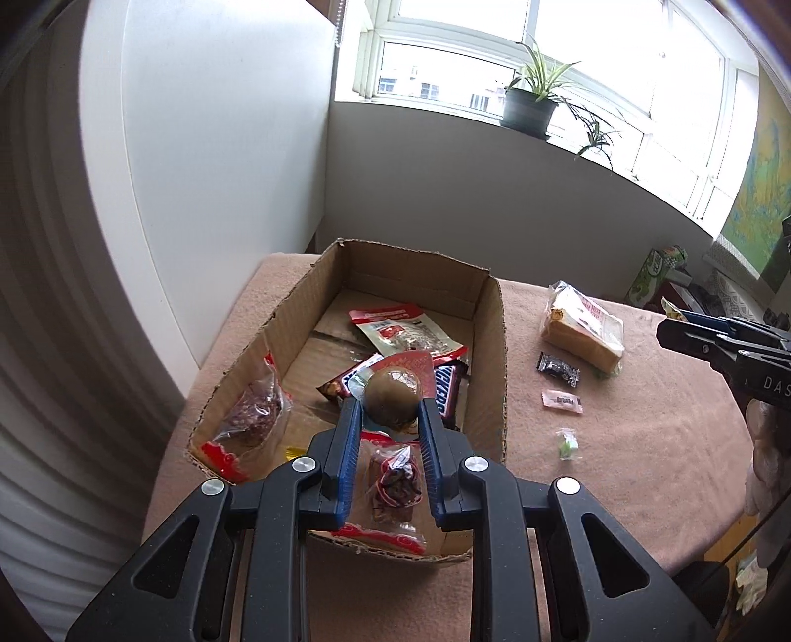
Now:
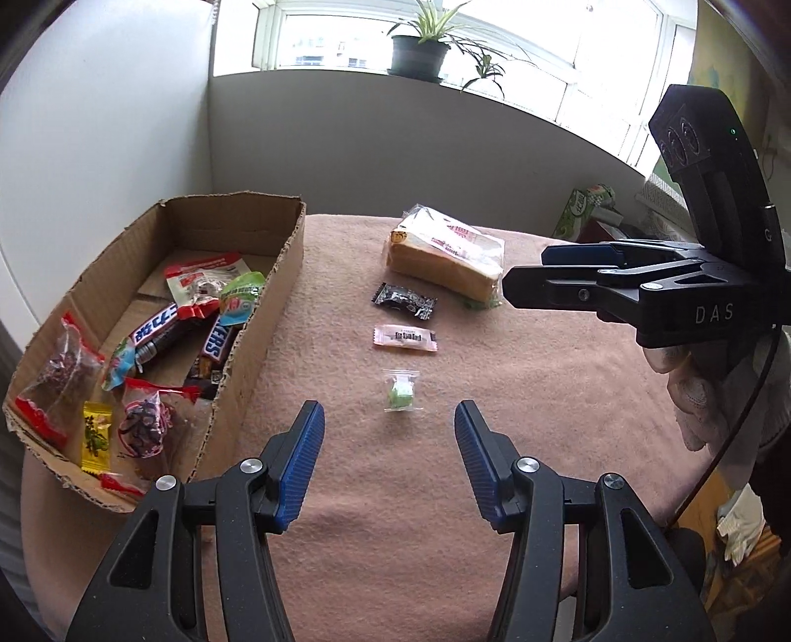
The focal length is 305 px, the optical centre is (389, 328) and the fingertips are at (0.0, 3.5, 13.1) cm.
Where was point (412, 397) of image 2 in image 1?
[575, 449]
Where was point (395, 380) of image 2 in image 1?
[565, 436]
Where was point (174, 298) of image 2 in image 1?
[378, 348]
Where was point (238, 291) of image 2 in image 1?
[446, 351]
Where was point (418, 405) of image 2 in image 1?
[576, 455]
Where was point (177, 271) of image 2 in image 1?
[363, 318]
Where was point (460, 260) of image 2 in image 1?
[598, 339]
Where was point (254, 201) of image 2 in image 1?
[443, 264]
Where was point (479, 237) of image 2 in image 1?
[607, 317]
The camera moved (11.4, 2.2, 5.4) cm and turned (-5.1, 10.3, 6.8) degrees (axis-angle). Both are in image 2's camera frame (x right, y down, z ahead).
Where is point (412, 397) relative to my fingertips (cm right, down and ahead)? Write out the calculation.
Same point in image 1: (575, 449)
Lens distortion: too large to triangulate
Depth ≈ 18.9 cm
Right of the camera = (x − centre x) × depth / focal length = (412 − 389) × 18.9 / 305 = 1.4 cm
Down from the camera = (y − centre y) × depth / focal length = (397 − 328) × 18.9 / 305 = 4.3 cm
From the fingertips = (right, down, depth) − fingertips = (1.4, 4.3, 18.9) − (0.0, 3.5, 13.1) = (1.4, 0.8, 5.8) cm
Between the fingers? no
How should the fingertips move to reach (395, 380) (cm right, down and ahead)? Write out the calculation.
Same point in image 1: (565, 436)
Lens distortion: too large to triangulate
Depth ≈ 19.8 cm
Right of the camera = (x − centre x) × depth / focal length = (395 − 389) × 19.8 / 305 = 0.4 cm
Down from the camera = (y − centre y) × depth / focal length = (380 − 328) × 19.8 / 305 = 3.4 cm
From the fingertips = (right, down, depth) − fingertips = (0.4, 3.4, 19.8) − (0.0, 3.5, 13.1) = (0.4, -0.1, 6.7) cm
Between the fingers? no
